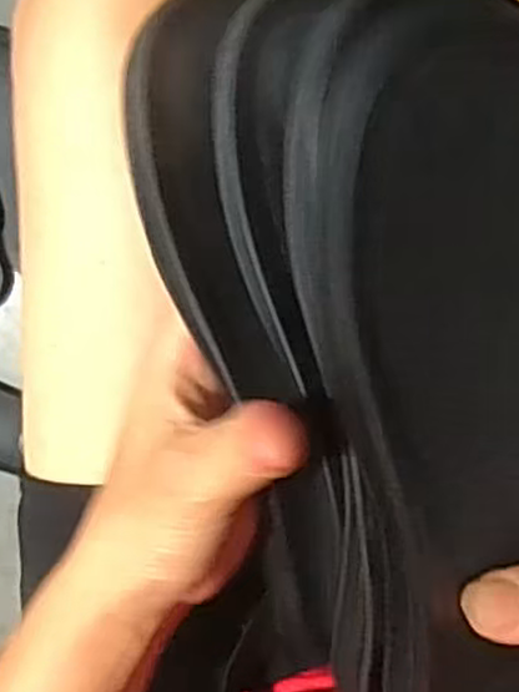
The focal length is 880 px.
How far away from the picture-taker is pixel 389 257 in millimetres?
209

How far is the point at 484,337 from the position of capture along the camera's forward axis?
229 mm

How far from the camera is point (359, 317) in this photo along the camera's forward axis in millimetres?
208

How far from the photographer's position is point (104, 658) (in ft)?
0.96

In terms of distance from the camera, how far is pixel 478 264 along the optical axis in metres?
0.22

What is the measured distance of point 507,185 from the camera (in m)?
0.22

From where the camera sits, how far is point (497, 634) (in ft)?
0.80

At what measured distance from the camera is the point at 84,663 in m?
0.29

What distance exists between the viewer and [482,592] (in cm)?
24.1
